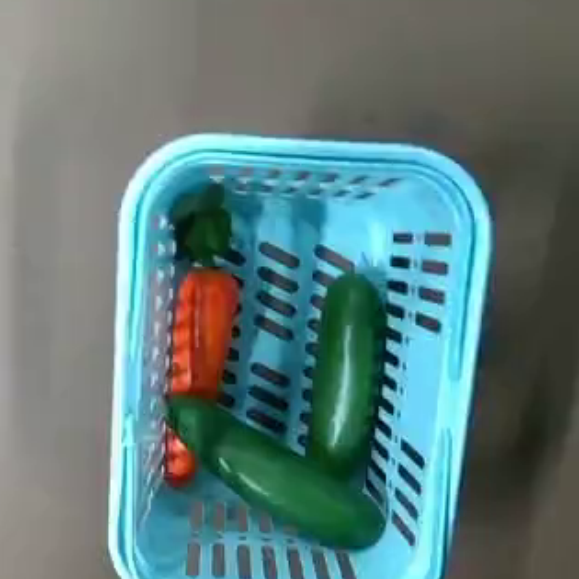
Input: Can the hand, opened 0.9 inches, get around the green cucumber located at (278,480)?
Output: No.
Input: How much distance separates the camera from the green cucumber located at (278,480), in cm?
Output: Approximately 47.9 centimetres.
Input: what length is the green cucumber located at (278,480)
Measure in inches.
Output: Approximately 6.5 inches.
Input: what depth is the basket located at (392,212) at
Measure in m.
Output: Approximately 0.498 metres.
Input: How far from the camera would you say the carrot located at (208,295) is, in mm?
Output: Approximately 497 millimetres.
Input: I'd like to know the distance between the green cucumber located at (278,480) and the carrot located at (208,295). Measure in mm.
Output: Approximately 136 millimetres.
